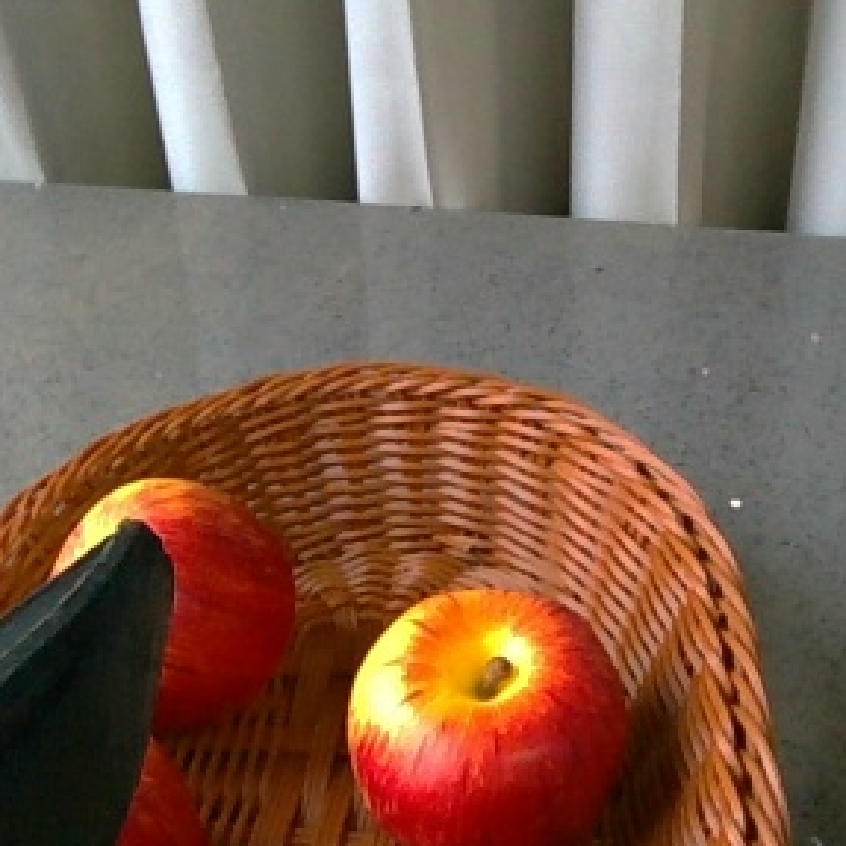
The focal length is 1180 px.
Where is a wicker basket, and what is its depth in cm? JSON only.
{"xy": [408, 479], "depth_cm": 43.4}
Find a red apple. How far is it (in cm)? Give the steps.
Position in the image: (487, 705)
Endpoints: (349, 733), (626, 733)
Size in pixels = 626 - 349 = 277 px
True size: about 7.0 cm
Distance from the camera = focal length * true size / size in pixels = 1180 * 7.0 / 277 = 29.8 cm
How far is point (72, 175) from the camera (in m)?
0.763
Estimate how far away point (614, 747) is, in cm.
29.9
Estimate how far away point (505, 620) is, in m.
0.311
